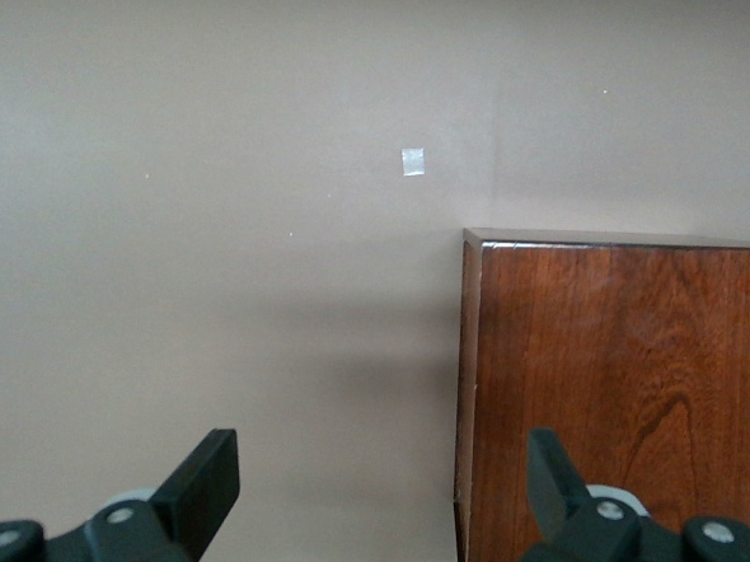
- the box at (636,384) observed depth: 372 mm
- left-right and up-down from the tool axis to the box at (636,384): Right: 181 mm / down: 49 mm
